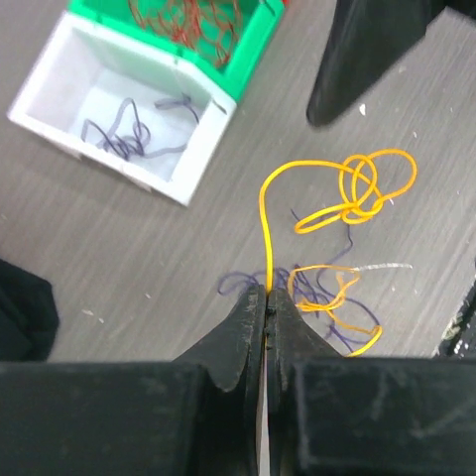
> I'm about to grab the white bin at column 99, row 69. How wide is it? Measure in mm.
~122 millimeters
